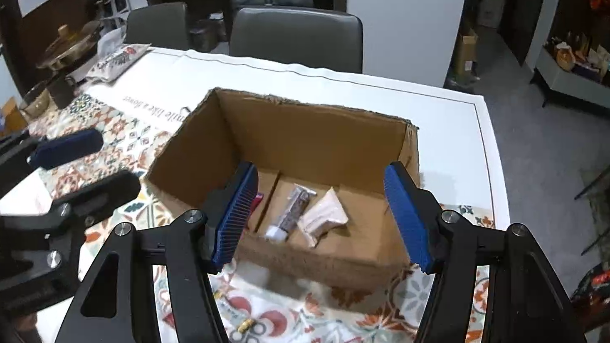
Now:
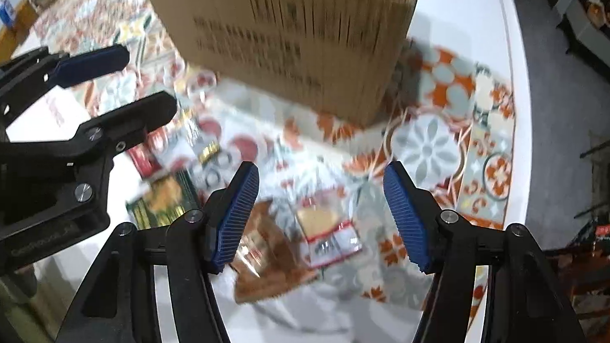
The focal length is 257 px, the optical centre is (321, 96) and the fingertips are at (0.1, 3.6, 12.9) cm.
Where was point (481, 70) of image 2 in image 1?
[464, 211]
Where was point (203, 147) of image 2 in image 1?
[241, 322]
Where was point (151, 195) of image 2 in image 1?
out of view
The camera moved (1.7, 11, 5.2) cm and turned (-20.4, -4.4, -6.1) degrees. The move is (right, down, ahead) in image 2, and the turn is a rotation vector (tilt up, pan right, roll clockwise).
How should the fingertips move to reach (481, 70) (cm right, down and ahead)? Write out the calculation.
In image 1: (464, 211)
Lens distortion: too large to triangulate
Estimated depth ≈ 28.3 cm
Right of the camera ≈ 20.6 cm
Down from the camera ≈ -3.5 cm
Offset = (right, down, depth) - fingertips = (20.6, -3.5, 28.3) - (0.1, 3.6, 12.9) = (20.5, -7.1, 15.4) cm
Between the fingers? no
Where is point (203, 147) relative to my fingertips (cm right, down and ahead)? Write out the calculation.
In image 1: (241, 322)
Lens distortion: too large to triangulate
Estimated depth ≈ 22.5 cm
Right of the camera ≈ -11.3 cm
Down from the camera ≈ 4.9 cm
Offset = (right, down, depth) - fingertips = (-11.3, 4.9, 22.5) - (0.1, 3.6, 12.9) = (-11.4, 1.3, 9.6) cm
Between the fingers? no
